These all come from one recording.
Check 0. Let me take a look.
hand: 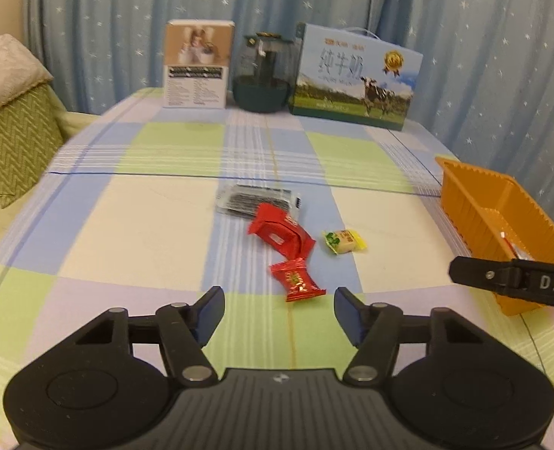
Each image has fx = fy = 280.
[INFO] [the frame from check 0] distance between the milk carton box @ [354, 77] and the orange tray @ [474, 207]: 38.3 cm
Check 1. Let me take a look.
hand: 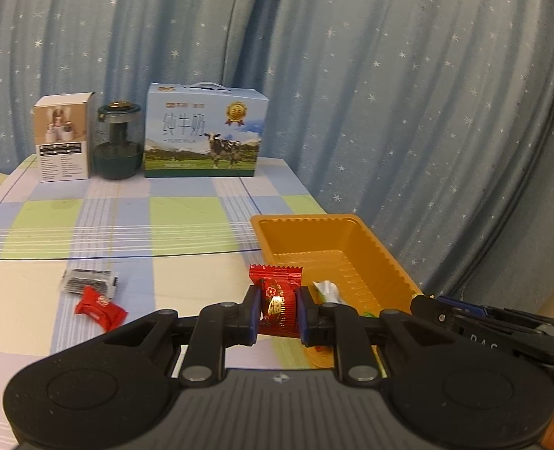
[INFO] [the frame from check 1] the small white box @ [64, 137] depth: 46.5 cm
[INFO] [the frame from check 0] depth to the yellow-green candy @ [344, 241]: 28.5 cm
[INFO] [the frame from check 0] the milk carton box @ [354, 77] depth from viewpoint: 52.4 cm
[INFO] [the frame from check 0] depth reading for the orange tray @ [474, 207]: 28.4 cm
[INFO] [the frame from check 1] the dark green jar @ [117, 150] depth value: 53.1 cm
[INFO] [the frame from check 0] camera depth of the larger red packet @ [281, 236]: 26.8 cm
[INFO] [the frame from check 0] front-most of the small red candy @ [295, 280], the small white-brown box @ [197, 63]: The small red candy
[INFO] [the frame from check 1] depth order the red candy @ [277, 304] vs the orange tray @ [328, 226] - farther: The orange tray
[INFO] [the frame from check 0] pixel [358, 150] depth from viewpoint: 48.0 cm
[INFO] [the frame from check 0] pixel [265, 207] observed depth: 28.7 cm
